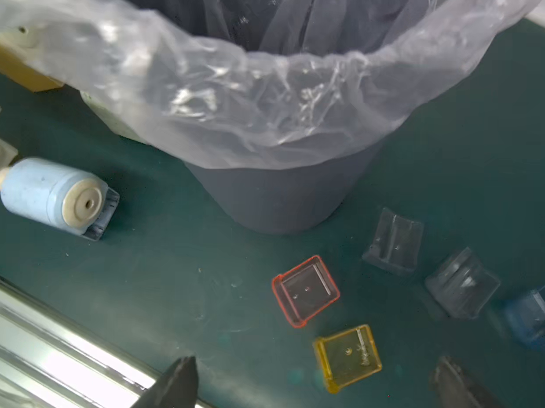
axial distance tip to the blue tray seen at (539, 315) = 21.5 cm.
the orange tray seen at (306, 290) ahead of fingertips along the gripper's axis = 21.2 cm.
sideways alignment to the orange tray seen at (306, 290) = Left: 0.9 cm.
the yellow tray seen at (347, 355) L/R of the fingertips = Right.
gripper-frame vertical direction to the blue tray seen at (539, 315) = Down.
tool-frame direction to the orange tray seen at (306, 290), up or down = Down.
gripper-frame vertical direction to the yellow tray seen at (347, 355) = Down.
